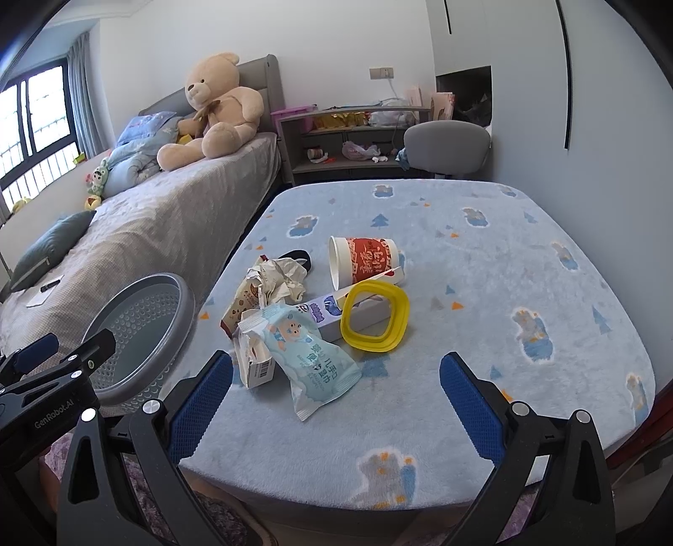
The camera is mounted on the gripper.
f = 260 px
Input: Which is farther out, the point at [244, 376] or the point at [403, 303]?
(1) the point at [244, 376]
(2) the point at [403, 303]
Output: (2) the point at [403, 303]
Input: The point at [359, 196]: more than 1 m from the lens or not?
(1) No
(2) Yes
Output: (1) No
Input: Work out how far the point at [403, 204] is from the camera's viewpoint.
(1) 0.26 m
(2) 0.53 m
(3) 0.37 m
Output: (2) 0.53 m
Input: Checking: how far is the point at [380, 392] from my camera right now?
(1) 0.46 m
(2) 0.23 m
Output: (2) 0.23 m
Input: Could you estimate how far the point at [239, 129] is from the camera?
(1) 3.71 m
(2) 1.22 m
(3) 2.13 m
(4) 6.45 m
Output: (2) 1.22 m
